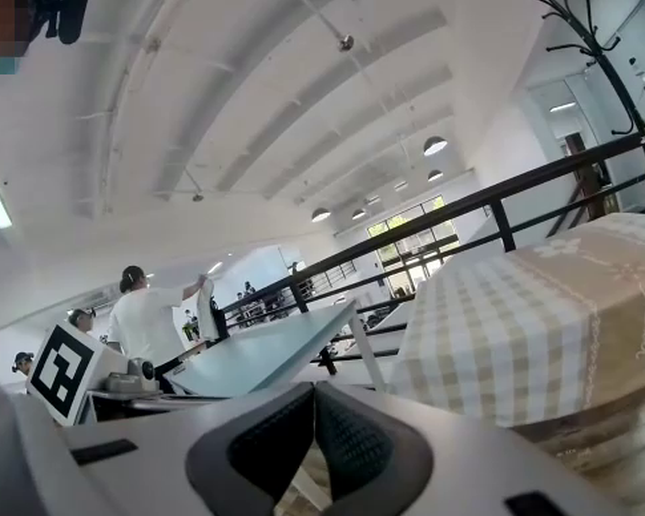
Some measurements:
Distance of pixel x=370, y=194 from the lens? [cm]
653.1 cm
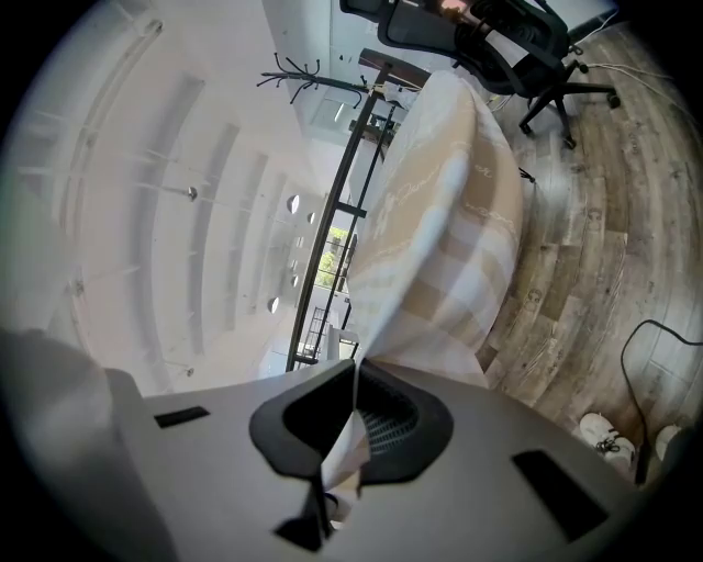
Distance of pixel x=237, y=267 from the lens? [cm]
415.8 cm
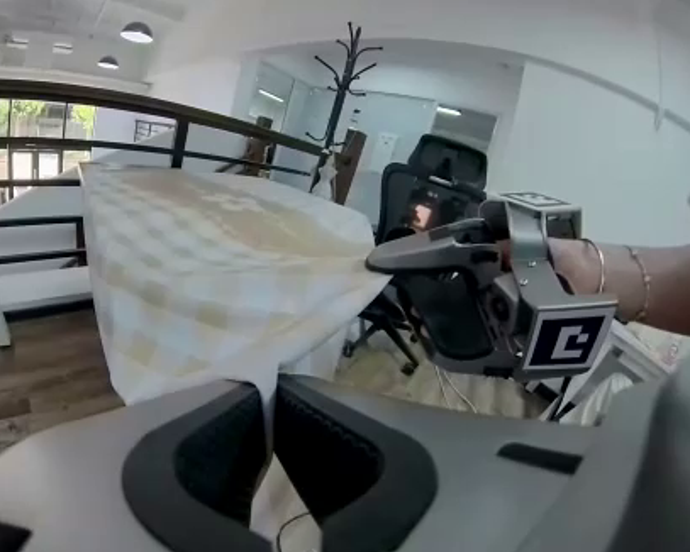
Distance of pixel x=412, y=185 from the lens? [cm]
108.9 cm
